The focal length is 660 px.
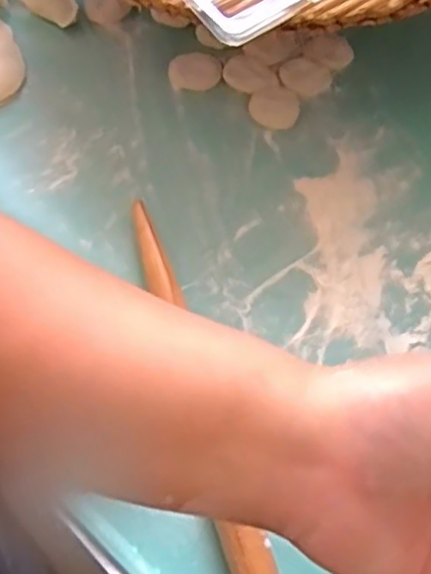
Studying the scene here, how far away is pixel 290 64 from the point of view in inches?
20.45

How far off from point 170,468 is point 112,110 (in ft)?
1.111

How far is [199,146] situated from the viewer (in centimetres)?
49.1

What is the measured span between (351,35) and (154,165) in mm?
208

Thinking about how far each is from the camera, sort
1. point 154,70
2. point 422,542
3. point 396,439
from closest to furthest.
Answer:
point 396,439 < point 422,542 < point 154,70

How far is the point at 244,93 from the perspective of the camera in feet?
1.674

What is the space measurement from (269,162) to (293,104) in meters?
0.058

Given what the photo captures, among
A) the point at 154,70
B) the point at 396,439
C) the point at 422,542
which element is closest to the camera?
the point at 396,439

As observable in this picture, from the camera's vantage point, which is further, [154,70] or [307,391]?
[154,70]

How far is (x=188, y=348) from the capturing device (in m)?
0.234

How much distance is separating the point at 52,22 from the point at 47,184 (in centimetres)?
15.1

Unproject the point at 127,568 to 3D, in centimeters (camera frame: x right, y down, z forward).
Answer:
(-4.7, 14.7, 38.4)

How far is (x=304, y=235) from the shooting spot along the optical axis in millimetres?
467

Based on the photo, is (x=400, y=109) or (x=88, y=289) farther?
(x=400, y=109)

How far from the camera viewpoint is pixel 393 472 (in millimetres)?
225

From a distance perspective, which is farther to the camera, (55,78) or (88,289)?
(55,78)

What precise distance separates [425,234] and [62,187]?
0.263 meters

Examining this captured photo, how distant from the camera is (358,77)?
0.523 meters

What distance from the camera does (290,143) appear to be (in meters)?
0.496

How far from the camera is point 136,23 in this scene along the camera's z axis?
1.754 feet

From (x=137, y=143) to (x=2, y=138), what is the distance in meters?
0.101

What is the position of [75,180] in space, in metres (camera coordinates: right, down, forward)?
(-0.102, -0.079, 0.479)

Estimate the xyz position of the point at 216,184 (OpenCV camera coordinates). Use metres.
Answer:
(0.001, -0.076, 0.479)
